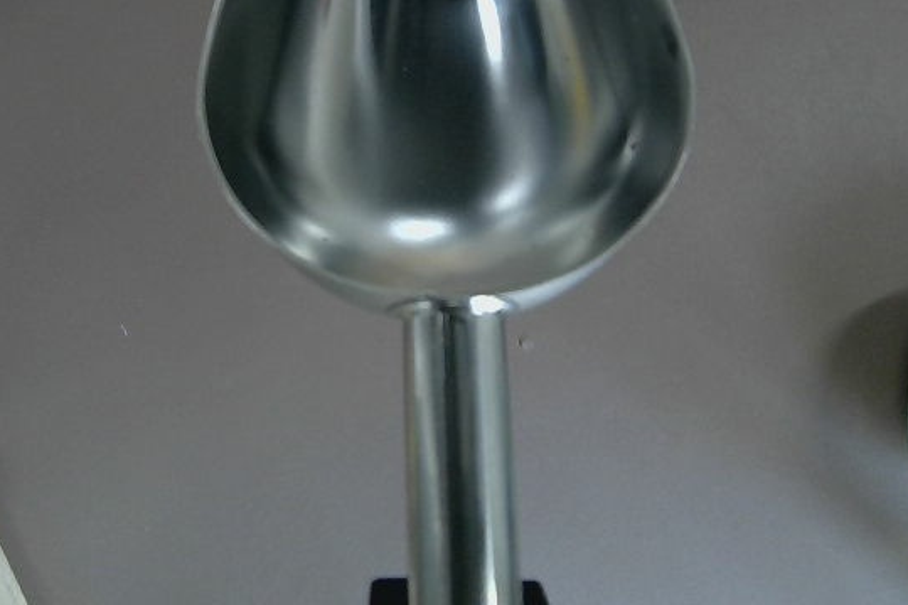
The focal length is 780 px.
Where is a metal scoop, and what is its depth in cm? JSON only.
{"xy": [445, 86], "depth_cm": 13.7}
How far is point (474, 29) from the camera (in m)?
0.135
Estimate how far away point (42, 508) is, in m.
0.370
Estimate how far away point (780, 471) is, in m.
0.413
